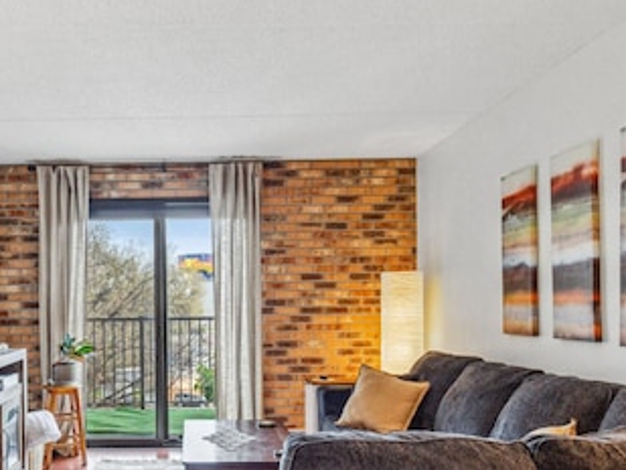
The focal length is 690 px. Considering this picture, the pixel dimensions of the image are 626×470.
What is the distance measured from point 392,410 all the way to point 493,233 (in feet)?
4.07

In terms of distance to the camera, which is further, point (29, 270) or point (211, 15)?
point (29, 270)

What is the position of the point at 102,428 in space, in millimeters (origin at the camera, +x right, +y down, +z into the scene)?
(-1741, 1603, 5460)

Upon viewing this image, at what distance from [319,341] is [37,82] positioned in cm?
308

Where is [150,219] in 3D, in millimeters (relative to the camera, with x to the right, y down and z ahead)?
(-1323, -128, 5576)

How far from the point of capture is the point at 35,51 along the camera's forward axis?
119 inches

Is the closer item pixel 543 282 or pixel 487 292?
pixel 543 282

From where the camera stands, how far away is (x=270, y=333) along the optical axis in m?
5.54

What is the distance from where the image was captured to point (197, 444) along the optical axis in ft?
11.6

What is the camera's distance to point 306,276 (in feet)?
18.5

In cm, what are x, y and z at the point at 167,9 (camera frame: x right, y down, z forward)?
(-56, -86, 270)

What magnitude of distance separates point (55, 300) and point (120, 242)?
2.35ft

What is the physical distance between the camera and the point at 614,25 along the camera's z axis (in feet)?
10.6

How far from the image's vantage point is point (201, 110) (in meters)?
4.10

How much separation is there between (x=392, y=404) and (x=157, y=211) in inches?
102

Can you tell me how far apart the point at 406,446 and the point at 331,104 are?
2.79 m

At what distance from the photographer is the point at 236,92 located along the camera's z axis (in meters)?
3.79

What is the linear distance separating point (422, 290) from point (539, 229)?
1640mm

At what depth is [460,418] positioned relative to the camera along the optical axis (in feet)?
11.6

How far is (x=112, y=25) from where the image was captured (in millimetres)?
2808

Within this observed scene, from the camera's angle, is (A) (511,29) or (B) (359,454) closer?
(B) (359,454)

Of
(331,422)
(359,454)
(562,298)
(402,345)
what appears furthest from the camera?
(402,345)

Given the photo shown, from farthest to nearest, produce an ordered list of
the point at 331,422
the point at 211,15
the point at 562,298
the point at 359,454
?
the point at 331,422, the point at 562,298, the point at 211,15, the point at 359,454
